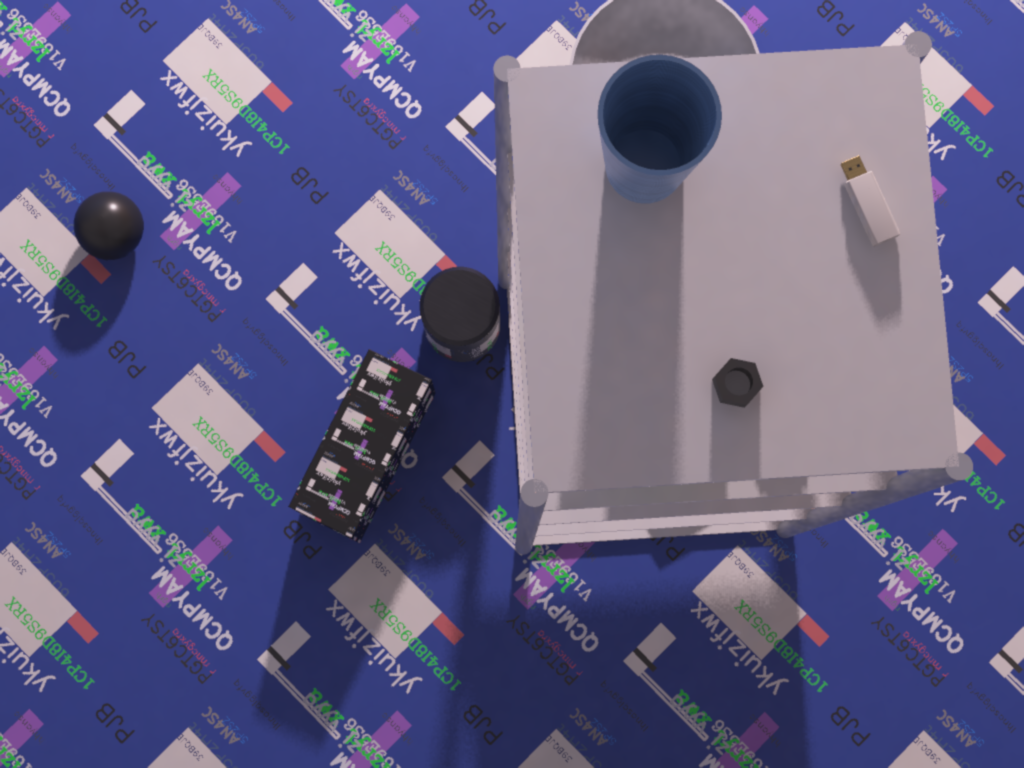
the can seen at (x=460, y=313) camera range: 1.65 metres
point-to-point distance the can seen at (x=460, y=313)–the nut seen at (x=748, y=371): 0.62 metres
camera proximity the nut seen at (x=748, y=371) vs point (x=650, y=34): the nut seen at (x=748, y=371)
